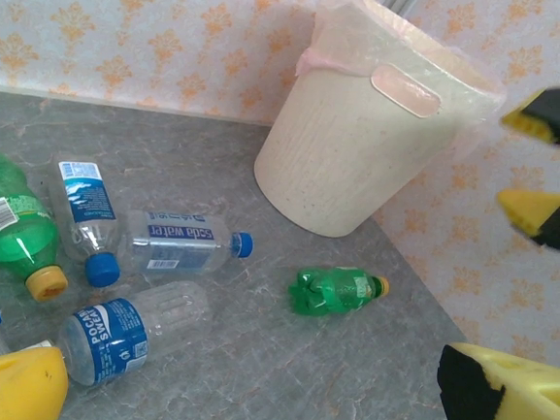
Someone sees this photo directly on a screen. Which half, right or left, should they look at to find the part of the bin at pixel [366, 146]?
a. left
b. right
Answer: b
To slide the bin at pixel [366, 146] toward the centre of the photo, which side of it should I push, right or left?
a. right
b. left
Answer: a
